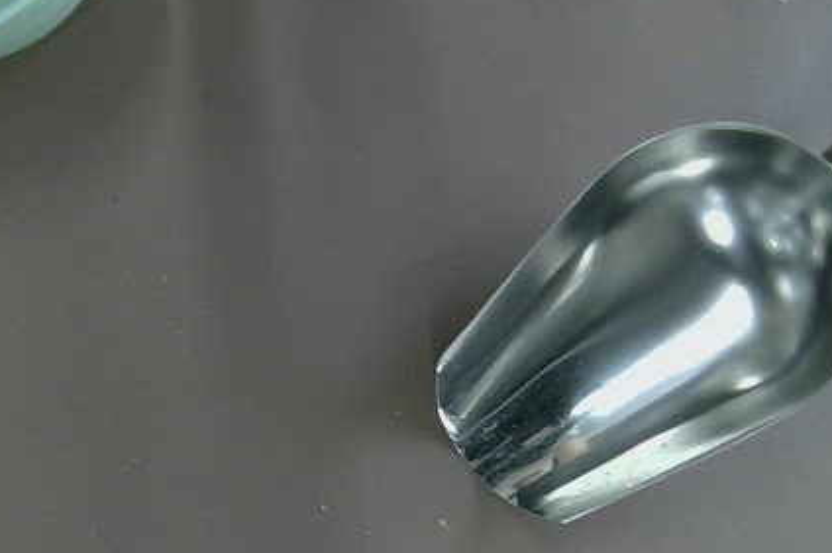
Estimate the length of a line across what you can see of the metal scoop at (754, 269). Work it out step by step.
True size: about 9.1 cm
Edges: (685, 130), (815, 389)
Apparent size = sqrt((815 - 685)^2 + (389 - 130)^2) = 290 px
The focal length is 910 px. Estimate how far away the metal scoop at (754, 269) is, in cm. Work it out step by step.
Distance from the camera = focal length * true size / apparent size = 910 * 9.1 / 290 = 28.6 cm
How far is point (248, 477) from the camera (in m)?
0.332
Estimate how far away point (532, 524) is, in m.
0.325
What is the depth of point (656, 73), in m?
0.328
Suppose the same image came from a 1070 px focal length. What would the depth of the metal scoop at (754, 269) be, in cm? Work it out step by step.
Distance from the camera = focal length * true size / apparent size = 1070 * 9.1 / 290 = 33.6 cm
